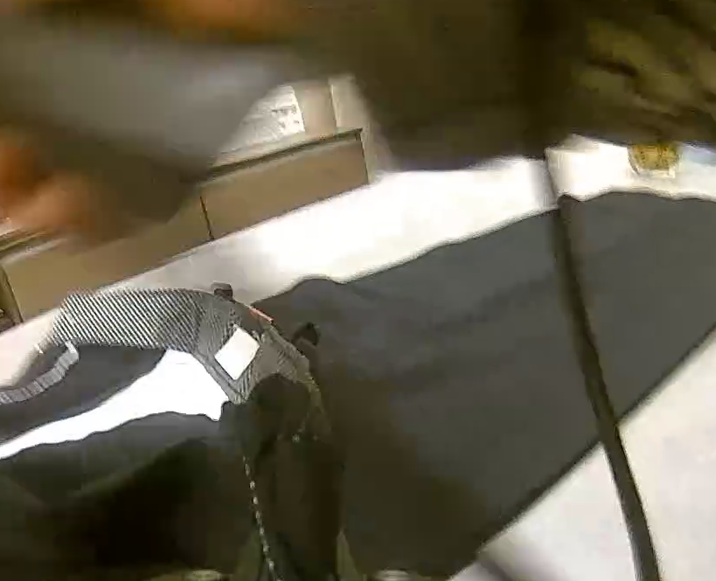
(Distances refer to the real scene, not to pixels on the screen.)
Operator: Pixel (431, 250) and pixel (221, 216): distance? Reply in plain English.
Robot: ~1225 millimeters
Operator: Pixel (537, 293) and pixel (273, 236): distance? Reply in plain English.
Robot: ~338 millimeters
Operator: Pixel (665, 463) and pixel (343, 357): distance? Reply in plain English.
Robot: ~207 millimeters
